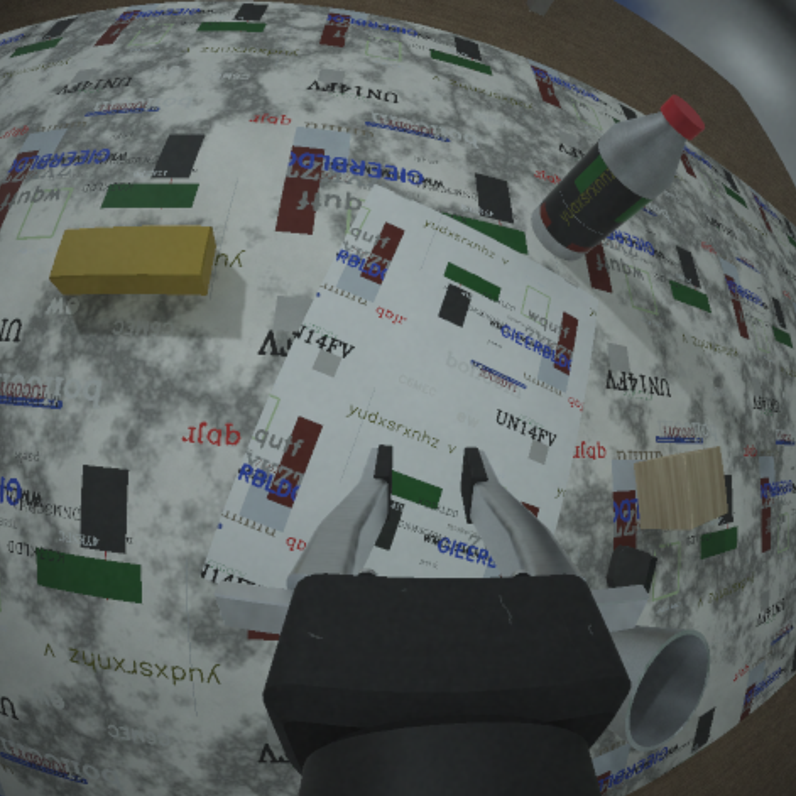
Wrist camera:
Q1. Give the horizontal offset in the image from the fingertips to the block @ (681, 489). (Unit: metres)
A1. Something like 0.192 m right.

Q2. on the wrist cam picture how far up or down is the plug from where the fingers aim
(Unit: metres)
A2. 0.128 m down in the wrist view.

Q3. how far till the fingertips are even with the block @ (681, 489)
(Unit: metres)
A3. It's 0.074 m.

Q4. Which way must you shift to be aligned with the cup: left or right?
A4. Going by the photo, right.

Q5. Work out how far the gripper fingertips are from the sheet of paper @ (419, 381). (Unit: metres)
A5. That's about 0.109 m.

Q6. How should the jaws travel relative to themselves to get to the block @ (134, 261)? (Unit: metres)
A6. It needs 0.172 m left, 0.091 m up and 0.073 m forward.

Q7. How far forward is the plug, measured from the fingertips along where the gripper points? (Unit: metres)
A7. That'd be 0.068 m.

